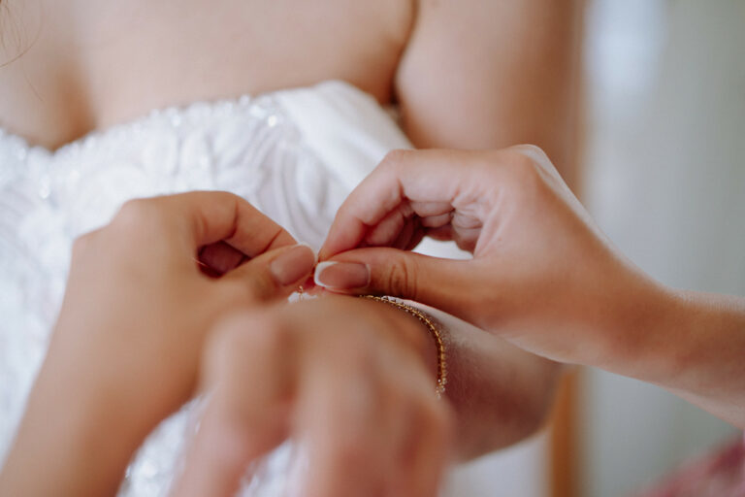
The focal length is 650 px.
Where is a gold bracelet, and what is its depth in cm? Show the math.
Pixel: (432, 332)
Edges: (388, 297), (446, 383)
Size in the image = √((446 − 388)² + (383 − 297)²) = 104 px
True size ≈ 4.2 cm
Depth = focal length × true size / size in the image = 650 × 4.2 / 104 = 26.2 cm
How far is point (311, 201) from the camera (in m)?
0.350
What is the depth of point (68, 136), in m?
0.371
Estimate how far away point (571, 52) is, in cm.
32.0
